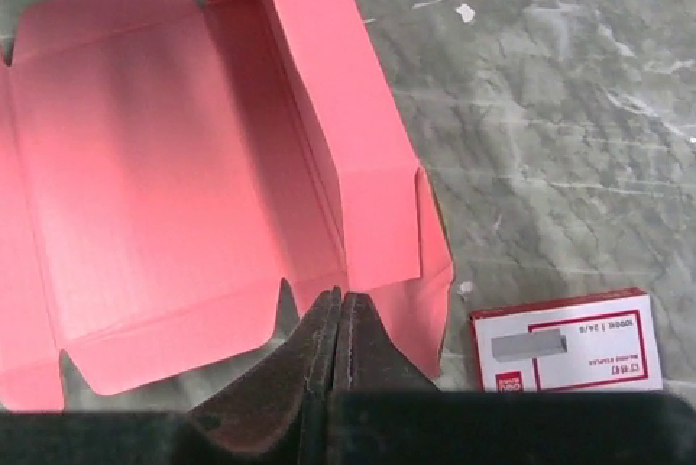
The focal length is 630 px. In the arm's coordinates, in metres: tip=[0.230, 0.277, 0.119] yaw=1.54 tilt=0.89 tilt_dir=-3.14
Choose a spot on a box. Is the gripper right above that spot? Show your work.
Box: at (565, 345)
Spot straight below the gripper: (369, 279)
Gap right in the image ≈ 0.076 m
Gap up in the image ≈ -0.025 m
Image right, in the arm's axes = (cos(yaw), sin(yaw)) = (cos(1.54), sin(1.54)) = (0.031, 1.000)
Image up, in the arm's axes = (-sin(yaw), cos(yaw)) = (-1.000, 0.031)
Move = gap right * image right + gap up * image up = 0.076 * (0.031, 1.000) + (-0.025) * (-1.000, 0.031) = (0.027, 0.075) m
Goal = tip + move = (0.230, 0.277) + (0.027, 0.075) = (0.257, 0.352) m
Length of the move = sqrt(0.027^2 + 0.075^2) = 0.080 m
Lined up (within 0.02 m)? 0.080 >= 0.02, so no
